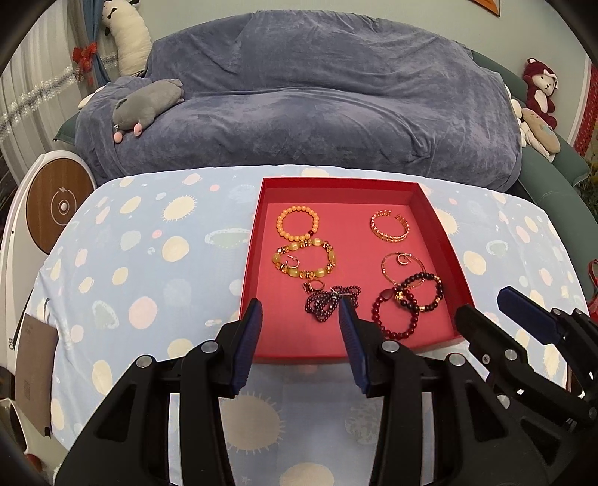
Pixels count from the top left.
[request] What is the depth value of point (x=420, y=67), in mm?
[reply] 829 mm
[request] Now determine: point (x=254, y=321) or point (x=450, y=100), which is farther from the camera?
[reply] point (x=450, y=100)
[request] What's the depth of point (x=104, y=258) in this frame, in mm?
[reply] 284 mm
